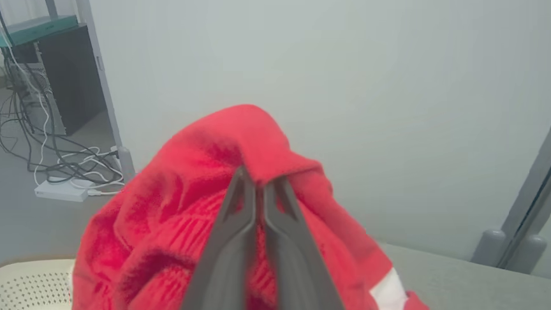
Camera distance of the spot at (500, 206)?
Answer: Looks like 59.8 centimeters.
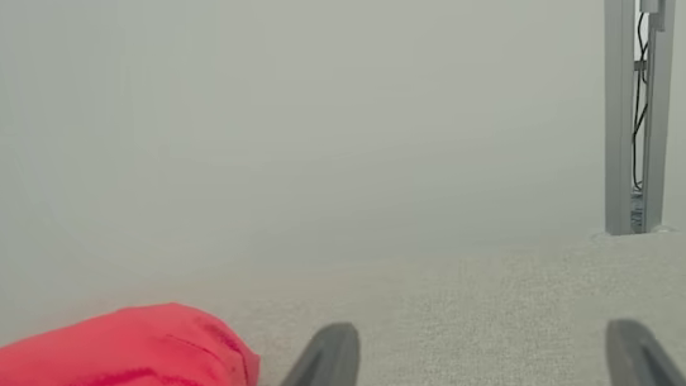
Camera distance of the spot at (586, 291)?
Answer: Looks like 35.4 centimeters.
